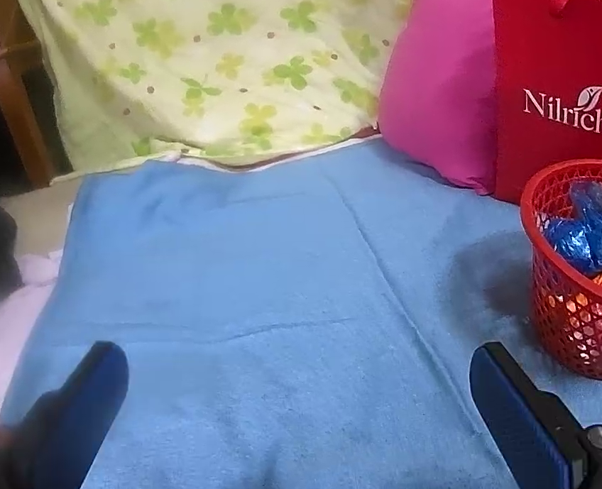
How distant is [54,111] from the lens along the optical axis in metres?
1.13

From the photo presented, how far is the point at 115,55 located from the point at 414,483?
3.744 ft

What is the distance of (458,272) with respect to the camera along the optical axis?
0.52 m

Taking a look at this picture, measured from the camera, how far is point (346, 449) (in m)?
0.36

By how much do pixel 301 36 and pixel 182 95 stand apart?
0.36 meters

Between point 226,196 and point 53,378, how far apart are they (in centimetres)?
48.6

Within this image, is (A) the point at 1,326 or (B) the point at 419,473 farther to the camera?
(A) the point at 1,326

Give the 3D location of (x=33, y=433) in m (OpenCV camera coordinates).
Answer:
(-0.055, 0.040, 0.072)

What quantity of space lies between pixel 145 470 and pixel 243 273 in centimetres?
32.0

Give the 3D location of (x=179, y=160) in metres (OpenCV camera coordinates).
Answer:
(-0.263, -0.180, 0.904)

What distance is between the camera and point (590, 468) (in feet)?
0.20

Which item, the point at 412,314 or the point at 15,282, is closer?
the point at 412,314

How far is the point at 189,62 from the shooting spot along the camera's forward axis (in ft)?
3.50

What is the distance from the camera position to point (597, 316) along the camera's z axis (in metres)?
0.30

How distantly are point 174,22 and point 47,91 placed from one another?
17.43 inches

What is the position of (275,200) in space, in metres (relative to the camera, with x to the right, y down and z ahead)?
(-0.047, -0.080, 0.786)

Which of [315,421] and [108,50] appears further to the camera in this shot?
[108,50]

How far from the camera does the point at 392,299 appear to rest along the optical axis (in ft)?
1.66

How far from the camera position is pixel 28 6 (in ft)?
3.07

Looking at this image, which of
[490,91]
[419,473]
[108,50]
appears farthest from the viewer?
[108,50]

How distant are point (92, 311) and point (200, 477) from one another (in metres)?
0.35

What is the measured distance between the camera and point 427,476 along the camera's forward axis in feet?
1.06

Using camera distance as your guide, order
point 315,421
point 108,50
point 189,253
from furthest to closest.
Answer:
1. point 108,50
2. point 189,253
3. point 315,421
